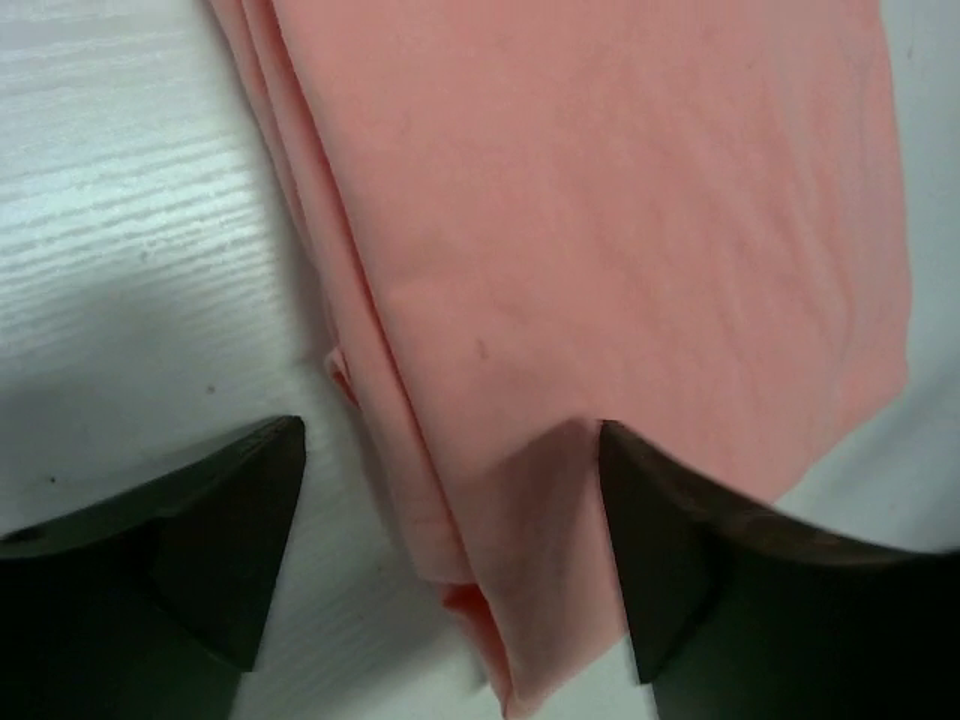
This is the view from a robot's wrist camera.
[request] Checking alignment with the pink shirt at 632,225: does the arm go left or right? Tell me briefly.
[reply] The pink shirt at 632,225 lies to the gripper's right.
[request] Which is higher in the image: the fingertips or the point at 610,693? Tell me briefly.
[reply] In the image, the fingertips appear higher than the point at 610,693.
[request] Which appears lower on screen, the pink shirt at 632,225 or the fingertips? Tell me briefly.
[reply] In the image, the fingertips appear lower than the pink shirt at 632,225.
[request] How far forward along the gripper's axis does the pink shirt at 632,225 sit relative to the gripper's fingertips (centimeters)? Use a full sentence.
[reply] The axial distance from the jaws to the pink shirt at 632,225 is 5.3 centimetres.
